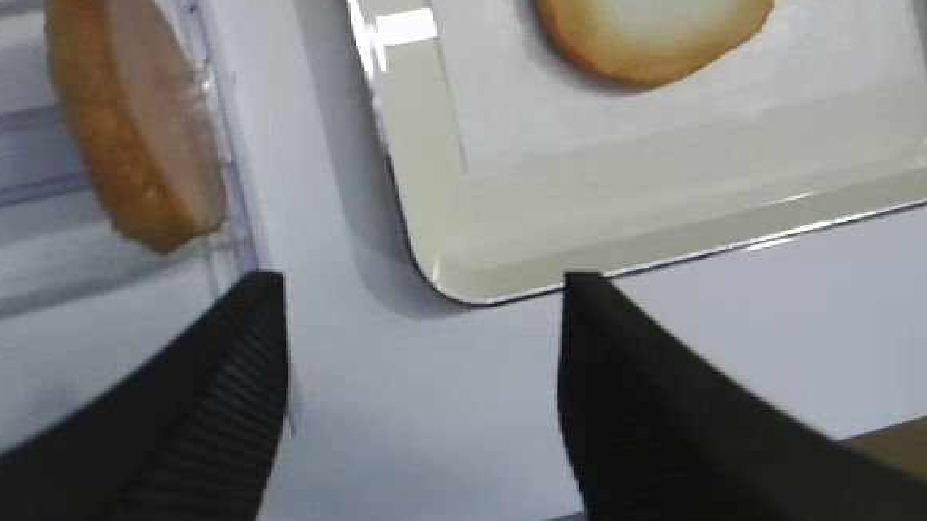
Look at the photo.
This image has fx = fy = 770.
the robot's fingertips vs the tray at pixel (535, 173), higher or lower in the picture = Lower.
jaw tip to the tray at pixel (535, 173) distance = 20 cm.
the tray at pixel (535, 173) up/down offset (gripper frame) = Down 6 cm.
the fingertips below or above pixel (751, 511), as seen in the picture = Above.
